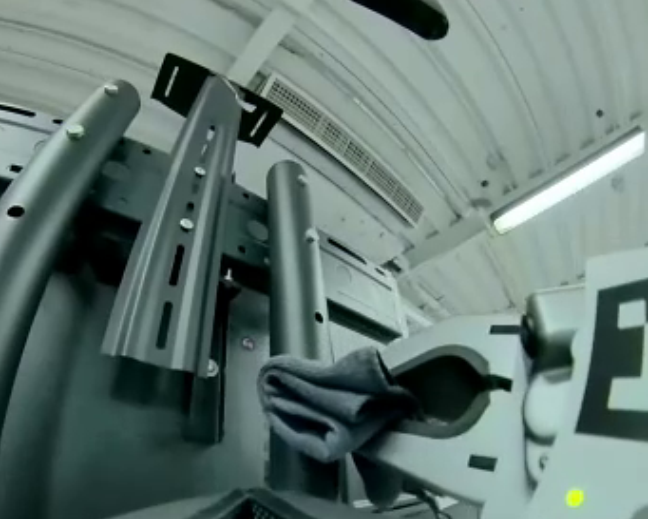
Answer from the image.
Q1. depth from camera for the upright tube near [289, 307]
(Unit: cm) A rough figure will do.
A1. 23 centimeters

Q2. Looking at this photo, what's the depth of the cloth near [322, 398]? (Unit: cm) A rough figure will do.
A2. 12 centimeters

Q3. which of the spot at [401, 322] and the spot at [346, 434] does the camera see from farther away
A3. The spot at [401, 322]

Q4. If I drew a straight line from the cloth near [322, 398] to the upright tube near [289, 307], how long would it be? (Unit: cm) A rough figure will do.
A4. 11 centimeters

Q5. So how far is the spot at [375, 301] from the spot at [401, 322]? (Unit: cm) A rough figure will do.
A5. 6 centimeters

Q6. Can you tell how far the spot at [6, 470] is from the camera? (Unit: cm) A rough figure will do.
A6. 7 centimeters

